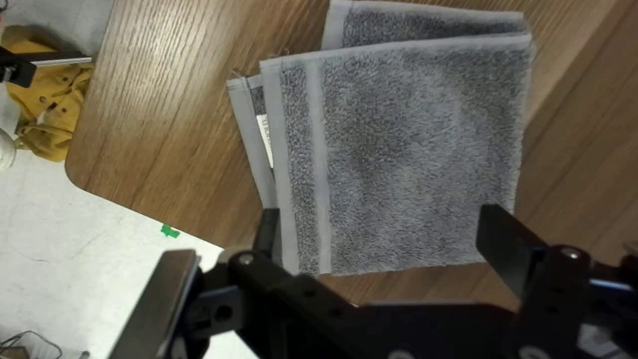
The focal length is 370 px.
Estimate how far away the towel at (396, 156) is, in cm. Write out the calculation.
Physical size ≈ 16.6 cm
Endpoints: (274, 168), (520, 144)
Size in the image = √((520 - 274)² + (168 - 144)²) = 247 px
Depth = focal length × physical size / size in the image = 370 × 16.6 / 247 = 24.9 cm
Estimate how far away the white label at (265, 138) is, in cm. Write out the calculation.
Physical size ≈ 4.0 cm
Endpoints: (261, 114), (271, 167)
Size in the image = √((271 - 261)² + (167 - 114)²) = 54 px
Depth = focal length × physical size / size in the image = 370 × 4.0 / 54 = 27.4 cm
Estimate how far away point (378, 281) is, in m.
0.322
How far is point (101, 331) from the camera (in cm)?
122.8
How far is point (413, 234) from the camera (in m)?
0.277
